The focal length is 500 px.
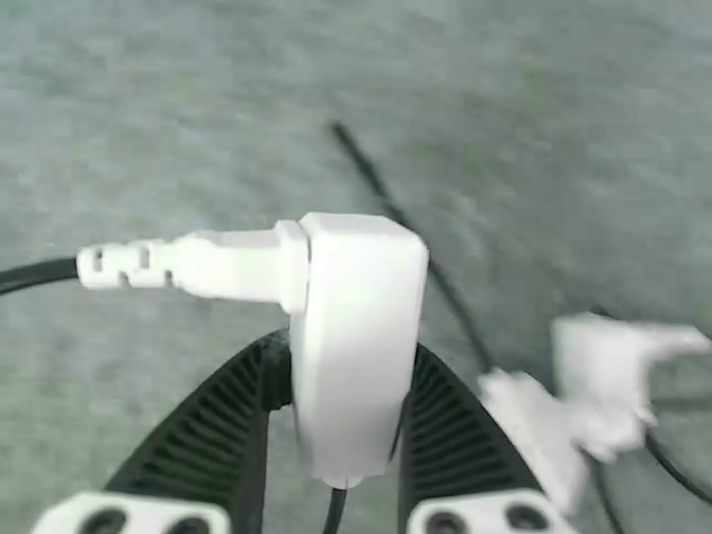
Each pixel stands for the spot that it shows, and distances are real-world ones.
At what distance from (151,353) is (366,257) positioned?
156 mm

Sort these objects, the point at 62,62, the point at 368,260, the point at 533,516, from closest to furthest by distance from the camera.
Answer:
the point at 533,516
the point at 368,260
the point at 62,62

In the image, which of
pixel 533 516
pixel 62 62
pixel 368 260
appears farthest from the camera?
pixel 62 62

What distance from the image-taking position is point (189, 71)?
0.219 m

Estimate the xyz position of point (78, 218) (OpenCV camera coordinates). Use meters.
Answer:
(-0.123, -0.021, 0.216)

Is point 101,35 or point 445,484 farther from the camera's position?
point 101,35

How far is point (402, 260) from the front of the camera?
9.9 centimetres

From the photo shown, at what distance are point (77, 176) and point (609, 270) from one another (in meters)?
0.238

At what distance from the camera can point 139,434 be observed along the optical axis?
0.216 meters

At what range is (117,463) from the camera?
0.216 metres

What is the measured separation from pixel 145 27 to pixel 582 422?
25.1 cm

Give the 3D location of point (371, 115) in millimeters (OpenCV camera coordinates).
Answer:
(2, -68, 224)

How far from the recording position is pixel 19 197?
21.5 cm

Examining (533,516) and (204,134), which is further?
(204,134)

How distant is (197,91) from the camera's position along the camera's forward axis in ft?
0.720

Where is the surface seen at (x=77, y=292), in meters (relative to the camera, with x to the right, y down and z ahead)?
(-0.123, 0.010, 0.215)

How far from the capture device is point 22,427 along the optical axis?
8.40 inches

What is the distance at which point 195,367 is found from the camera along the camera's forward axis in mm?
218

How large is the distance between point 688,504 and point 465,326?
132 mm

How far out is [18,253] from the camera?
21.5 centimetres

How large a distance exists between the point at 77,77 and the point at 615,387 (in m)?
0.259

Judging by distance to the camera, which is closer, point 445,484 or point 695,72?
point 445,484

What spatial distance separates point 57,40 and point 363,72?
133mm
